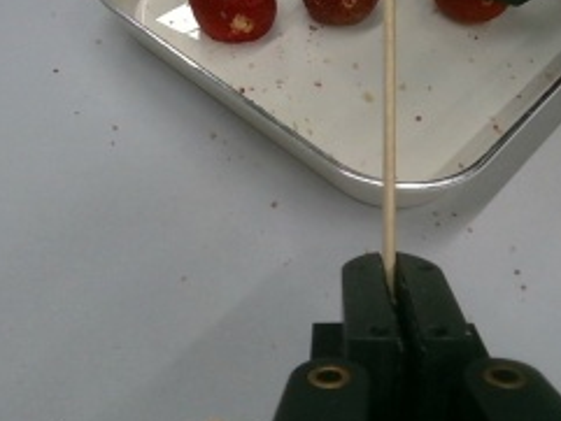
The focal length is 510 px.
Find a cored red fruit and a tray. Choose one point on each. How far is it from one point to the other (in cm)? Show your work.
Cored red fruit: pixel (233, 12), depth ≈ 16.4 cm
Tray: pixel (494, 77), depth ≈ 17.5 cm
Gap in the image plane ≈ 9.0 cm
Depth gap = 17.5 - 16.4 = 1.1 cm
Distance = √(gap in the image plane² + depth gap²) = √(9.0² + 1.1²) = 9.1 cm
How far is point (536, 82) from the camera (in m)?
0.18
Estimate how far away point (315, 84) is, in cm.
16.8
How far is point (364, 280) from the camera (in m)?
0.09
